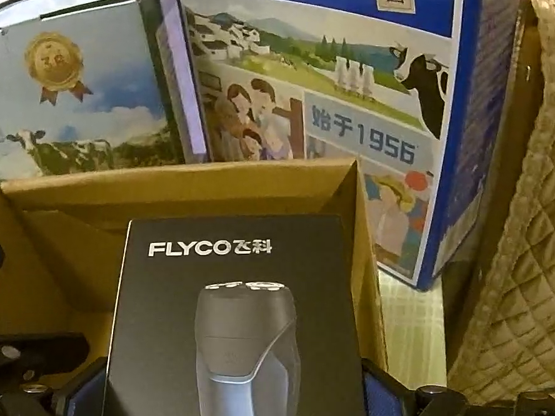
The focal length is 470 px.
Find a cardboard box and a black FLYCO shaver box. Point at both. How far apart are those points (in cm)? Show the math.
Cardboard box: pixel (67, 80), depth ≈ 30.2 cm
Black FLYCO shaver box: pixel (237, 390), depth ≈ 11.9 cm
Gap across the image ≈ 20.0 cm
Depth gap = 30.2 - 11.9 = 18.3 cm
Straight-line distance = √(gap across the image² + depth gap²) = √(20.0² + 18.3²) = 27.1 cm
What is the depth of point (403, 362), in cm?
28.6
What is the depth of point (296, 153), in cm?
32.8
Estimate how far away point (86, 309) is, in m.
0.338
